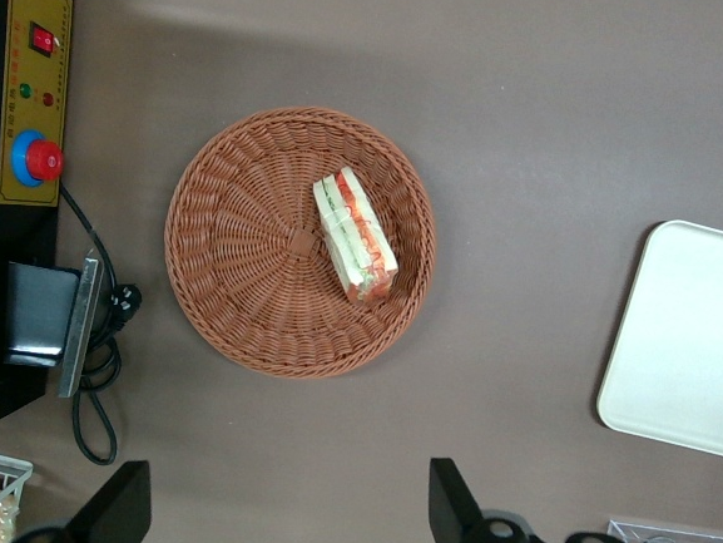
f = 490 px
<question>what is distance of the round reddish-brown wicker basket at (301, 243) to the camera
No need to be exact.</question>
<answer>56 cm</answer>
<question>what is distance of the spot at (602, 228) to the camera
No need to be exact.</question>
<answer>58 cm</answer>
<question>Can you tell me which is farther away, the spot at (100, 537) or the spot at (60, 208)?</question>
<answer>the spot at (60, 208)</answer>
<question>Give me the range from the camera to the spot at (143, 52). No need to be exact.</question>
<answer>55 cm</answer>
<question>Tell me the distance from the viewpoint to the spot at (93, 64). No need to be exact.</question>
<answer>55 cm</answer>
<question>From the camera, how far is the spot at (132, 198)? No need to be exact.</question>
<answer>57 cm</answer>
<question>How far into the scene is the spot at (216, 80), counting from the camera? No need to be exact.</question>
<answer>56 cm</answer>
